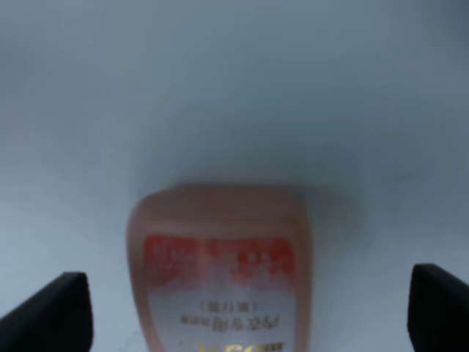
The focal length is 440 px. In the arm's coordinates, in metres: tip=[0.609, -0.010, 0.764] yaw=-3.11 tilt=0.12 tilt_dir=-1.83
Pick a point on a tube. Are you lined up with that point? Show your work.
Tube: pixel (220, 265)
Where the gripper would land: (250, 292)
Gap right in the image ≈ -0.008 m
Gap up in the image ≈ 0.009 m
Image right, in the arm's axes = (cos(yaw), sin(yaw)) = (cos(-3.11), sin(-3.11)) = (-1.000, -0.032)
Image up, in the arm's axes = (-sin(yaw), cos(yaw)) = (0.032, -1.000)
Move = gap right × image right + gap up × image up = -0.008 × (-1.000, -0.032) + 0.009 × (0.032, -1.000) = (0.008, -0.009) m
Goal = tip + move = (0.609, -0.010) + (0.008, -0.009) = (0.617, -0.019) m
Length of the move = √(0.008² + (-0.009)²) = 0.012 m
Lined up (within 0.02 m)? 0.012 < 0.02, so yes
